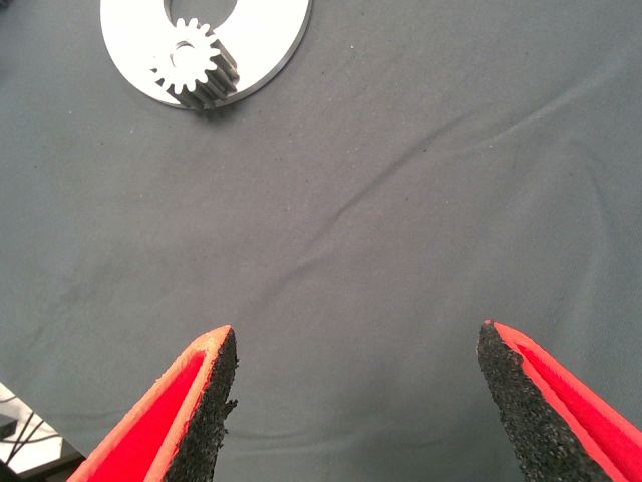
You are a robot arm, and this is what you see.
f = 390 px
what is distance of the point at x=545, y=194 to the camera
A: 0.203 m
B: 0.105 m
A
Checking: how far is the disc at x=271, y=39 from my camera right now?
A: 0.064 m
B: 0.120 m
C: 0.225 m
C
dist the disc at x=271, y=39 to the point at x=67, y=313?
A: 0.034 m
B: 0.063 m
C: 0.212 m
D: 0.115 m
C
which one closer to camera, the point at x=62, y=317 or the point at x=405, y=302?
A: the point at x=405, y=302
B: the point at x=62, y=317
A
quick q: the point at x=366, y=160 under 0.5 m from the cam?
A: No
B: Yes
B
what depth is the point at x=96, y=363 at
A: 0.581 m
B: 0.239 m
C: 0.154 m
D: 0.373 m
B
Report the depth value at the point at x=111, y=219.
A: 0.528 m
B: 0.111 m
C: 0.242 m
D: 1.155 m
C
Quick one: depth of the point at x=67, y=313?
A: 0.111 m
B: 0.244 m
B
